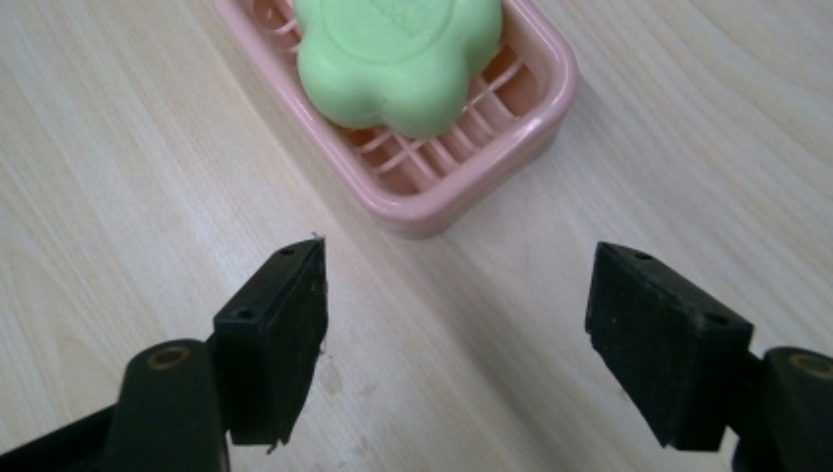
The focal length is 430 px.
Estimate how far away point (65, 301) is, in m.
0.17
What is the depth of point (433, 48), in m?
0.12
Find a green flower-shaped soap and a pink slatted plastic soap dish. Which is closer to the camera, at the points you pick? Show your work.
Green flower-shaped soap: pixel (393, 54), depth ≈ 12.1 cm
Pink slatted plastic soap dish: pixel (417, 179), depth ≈ 15.7 cm
Depths: 12.1 < 15.7
Closer to the camera: green flower-shaped soap
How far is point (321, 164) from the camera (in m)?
0.17
